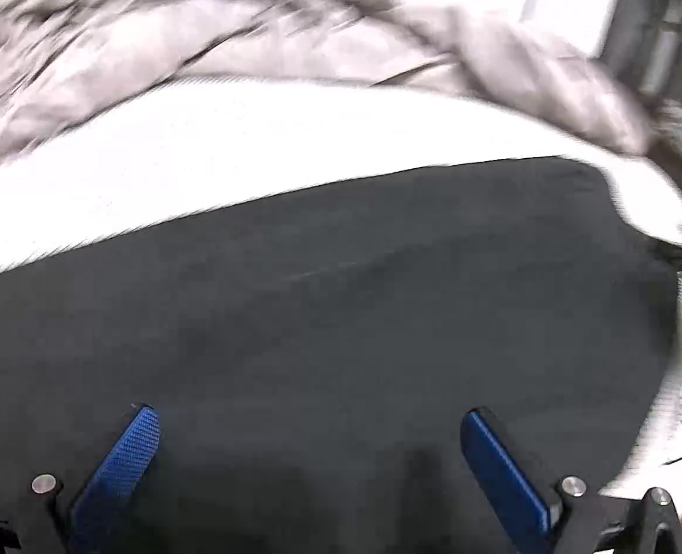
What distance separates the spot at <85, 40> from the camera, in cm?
38 cm.
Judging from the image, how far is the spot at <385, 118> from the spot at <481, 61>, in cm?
31 cm.
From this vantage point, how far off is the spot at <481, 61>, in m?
0.57 m.
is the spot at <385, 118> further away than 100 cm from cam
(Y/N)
N.
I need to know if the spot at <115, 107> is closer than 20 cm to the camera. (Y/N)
N.
